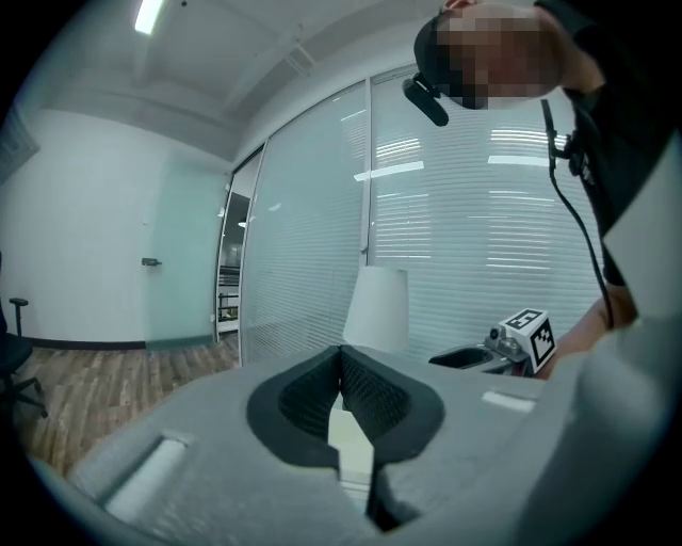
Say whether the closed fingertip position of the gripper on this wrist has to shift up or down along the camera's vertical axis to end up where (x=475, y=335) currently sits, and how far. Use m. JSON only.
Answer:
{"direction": "down", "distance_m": 0.162}

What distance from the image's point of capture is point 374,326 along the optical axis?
0.310 meters

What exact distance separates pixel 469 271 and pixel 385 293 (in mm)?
359

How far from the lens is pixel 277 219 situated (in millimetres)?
1018

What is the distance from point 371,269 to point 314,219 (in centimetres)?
59.3

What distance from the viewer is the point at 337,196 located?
0.756 metres

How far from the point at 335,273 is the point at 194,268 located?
1.936 meters

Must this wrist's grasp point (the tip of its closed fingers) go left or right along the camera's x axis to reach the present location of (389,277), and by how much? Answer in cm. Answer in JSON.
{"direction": "right", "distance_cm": 9.4}

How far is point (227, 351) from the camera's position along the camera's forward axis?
162.2cm

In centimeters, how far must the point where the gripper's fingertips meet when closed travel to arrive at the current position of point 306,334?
77.7

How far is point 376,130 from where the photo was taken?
2.146ft

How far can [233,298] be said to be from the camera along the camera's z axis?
2.232 meters

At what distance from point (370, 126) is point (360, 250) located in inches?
26.63

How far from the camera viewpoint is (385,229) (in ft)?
2.020

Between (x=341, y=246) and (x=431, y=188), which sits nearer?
(x=431, y=188)

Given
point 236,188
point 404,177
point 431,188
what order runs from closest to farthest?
1. point 431,188
2. point 404,177
3. point 236,188

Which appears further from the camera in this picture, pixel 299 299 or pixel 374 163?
pixel 299 299

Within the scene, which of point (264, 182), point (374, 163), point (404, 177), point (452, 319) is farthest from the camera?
point (264, 182)

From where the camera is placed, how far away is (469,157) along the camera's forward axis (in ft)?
1.421

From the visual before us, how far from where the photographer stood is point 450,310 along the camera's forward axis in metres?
0.469

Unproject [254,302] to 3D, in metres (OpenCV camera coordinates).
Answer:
(-0.645, 0.246, 1.119)

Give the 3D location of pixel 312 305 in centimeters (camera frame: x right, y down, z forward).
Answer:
(-13.6, 18.1, 79.5)

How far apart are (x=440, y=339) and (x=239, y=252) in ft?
8.206

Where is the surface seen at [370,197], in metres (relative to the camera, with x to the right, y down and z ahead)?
(0.132, -0.312, 0.655)

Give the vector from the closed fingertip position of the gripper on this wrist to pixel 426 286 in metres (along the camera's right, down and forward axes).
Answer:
(0.296, 0.004, 0.410)

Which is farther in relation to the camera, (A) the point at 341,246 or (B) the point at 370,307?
(A) the point at 341,246

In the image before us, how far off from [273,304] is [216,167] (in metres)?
2.121
